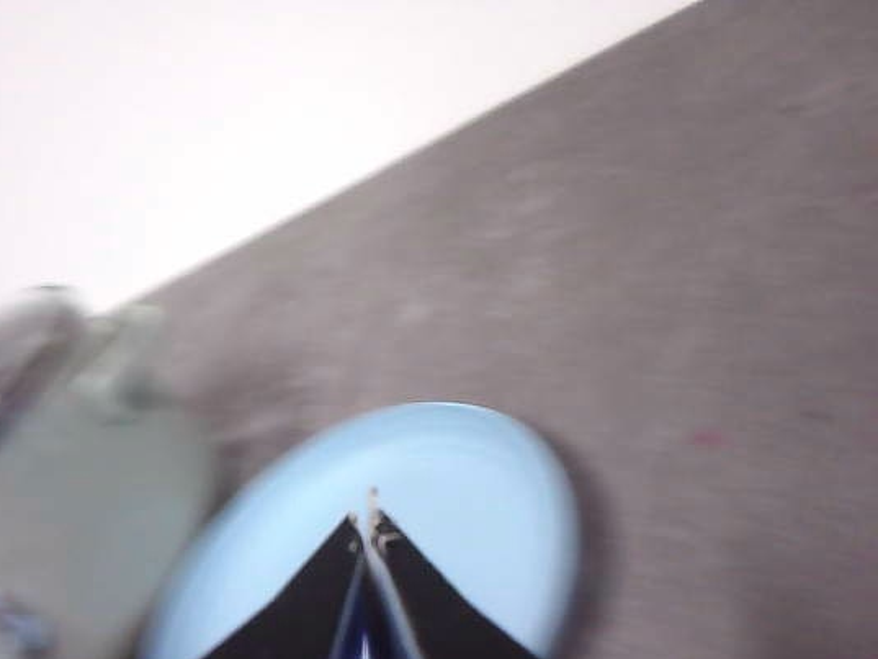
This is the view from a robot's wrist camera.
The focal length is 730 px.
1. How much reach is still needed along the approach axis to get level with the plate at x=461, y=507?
The along-axis distance from the fingertips to the plate at x=461, y=507 works out to 16.5 cm.
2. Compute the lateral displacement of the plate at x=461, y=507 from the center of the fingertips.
To line the gripper up with the plate at x=461, y=507, it needs to move 4.1 cm right.
